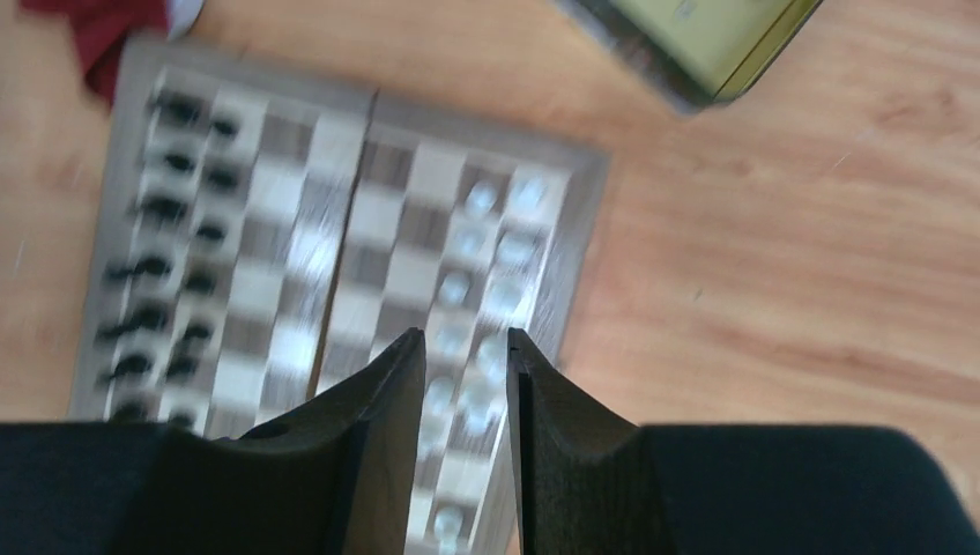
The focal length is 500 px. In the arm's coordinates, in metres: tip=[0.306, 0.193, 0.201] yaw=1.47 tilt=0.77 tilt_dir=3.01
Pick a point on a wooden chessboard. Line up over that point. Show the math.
Wooden chessboard: at (332, 214)
Spot straight below the gripper: (469, 282)
Error right in the picture: about -0.081 m
Error up in the picture: about 0.041 m
Picture right, in the arm's axes = (cos(yaw), sin(yaw)) = (cos(1.47), sin(1.47)) = (0.101, 0.995)
Picture up, in the arm's axes = (-sin(yaw), cos(yaw)) = (-0.995, 0.101)
Move = error right * picture right + error up * picture up = -0.081 * (0.101, 0.995) + 0.041 * (-0.995, 0.101) = (-0.049, -0.076) m
New position = tip + move = (0.306, 0.193) + (-0.049, -0.076) = (0.257, 0.117) m
Distance to move = sqrt((-0.049)^2 + (-0.076)^2) = 0.090 m
Already lined up (within 0.02 m)? 0.090 >= 0.02, so no
